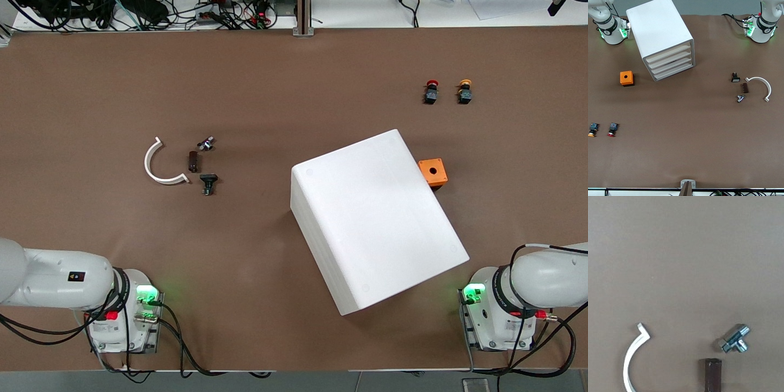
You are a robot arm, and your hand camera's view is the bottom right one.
From this vantage point, how far off is point (775, 271) in inches? Format: JSON

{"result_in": 24.8}

depth of point (740, 390)
I need it in inches. Format: JSON

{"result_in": 25.3}

Is the separation between point (645, 201) and the camera under 11 inches? Format: JSON

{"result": false}

How much distance lies between point (740, 390) and point (645, 201), point to point in inches? Format: JSON

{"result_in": 14.8}

If I'm looking through this camera, how far away is point (734, 369) in inches? Format: JSON

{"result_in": 25.0}

How far is it from point (702, 243) over to point (775, 271) in inches? Format: JSON

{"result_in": 5.4}

Guess how far point (739, 356) is from the lens. I need it in inches. Format: JSON

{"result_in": 25.0}

What is the direct line distance between point (739, 356) and point (734, 369) in inches? Format: JSON

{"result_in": 1.0}

